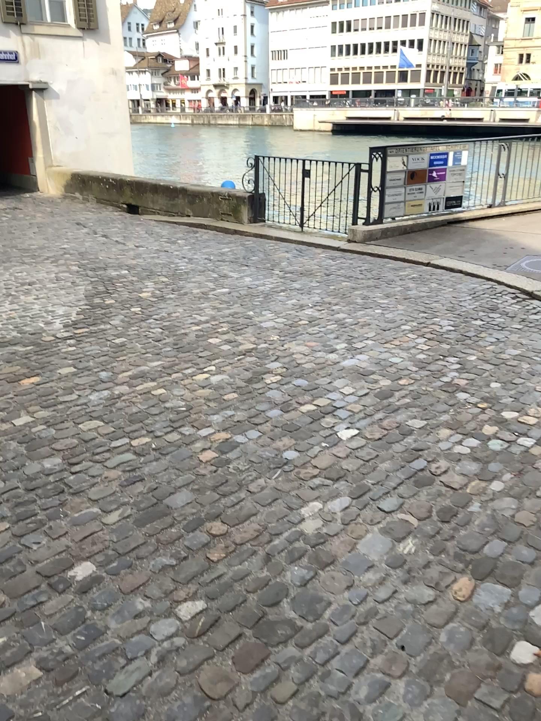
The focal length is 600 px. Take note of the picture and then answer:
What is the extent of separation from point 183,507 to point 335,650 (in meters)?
0.88

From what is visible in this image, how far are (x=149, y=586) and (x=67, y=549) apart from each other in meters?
0.37

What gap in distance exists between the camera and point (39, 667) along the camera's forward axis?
1707mm

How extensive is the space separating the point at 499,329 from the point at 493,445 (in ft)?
6.24

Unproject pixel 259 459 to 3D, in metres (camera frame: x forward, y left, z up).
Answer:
(2.77, 0.05, -0.49)

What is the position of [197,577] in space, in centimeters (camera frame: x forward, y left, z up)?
(206, 25, -77)

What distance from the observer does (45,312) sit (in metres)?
4.83

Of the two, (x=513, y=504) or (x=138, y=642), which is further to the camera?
(x=513, y=504)

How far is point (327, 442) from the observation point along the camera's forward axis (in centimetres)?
293

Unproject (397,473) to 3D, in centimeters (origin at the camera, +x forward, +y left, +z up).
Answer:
(269, -57, -54)

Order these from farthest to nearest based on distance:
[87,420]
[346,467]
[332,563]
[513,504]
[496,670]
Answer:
1. [87,420]
2. [346,467]
3. [513,504]
4. [332,563]
5. [496,670]

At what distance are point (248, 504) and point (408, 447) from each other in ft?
2.95

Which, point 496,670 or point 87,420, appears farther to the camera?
point 87,420

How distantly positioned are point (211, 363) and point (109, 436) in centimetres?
106

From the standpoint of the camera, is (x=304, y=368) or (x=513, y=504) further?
(x=304, y=368)

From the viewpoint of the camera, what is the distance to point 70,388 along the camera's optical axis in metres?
3.49

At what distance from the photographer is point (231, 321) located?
4.68 metres

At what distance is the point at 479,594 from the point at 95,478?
1.59m

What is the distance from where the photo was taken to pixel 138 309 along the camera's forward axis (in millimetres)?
4914

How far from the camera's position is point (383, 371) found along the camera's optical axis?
3.80 meters

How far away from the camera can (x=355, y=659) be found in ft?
5.75

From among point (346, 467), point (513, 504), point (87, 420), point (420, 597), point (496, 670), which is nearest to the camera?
point (496, 670)

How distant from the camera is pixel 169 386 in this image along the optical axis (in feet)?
11.6
